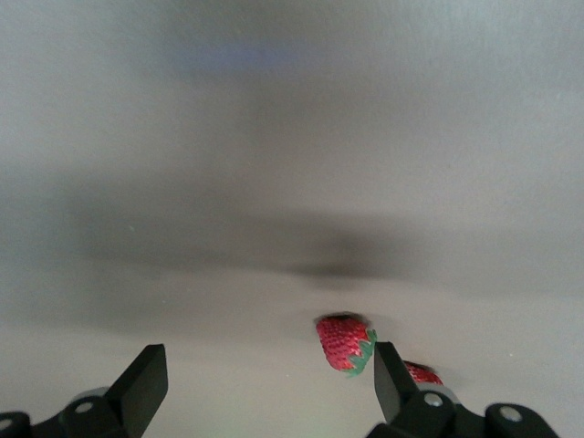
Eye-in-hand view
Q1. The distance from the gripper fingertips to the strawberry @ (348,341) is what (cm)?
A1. About 6.1 cm from the strawberry @ (348,341).

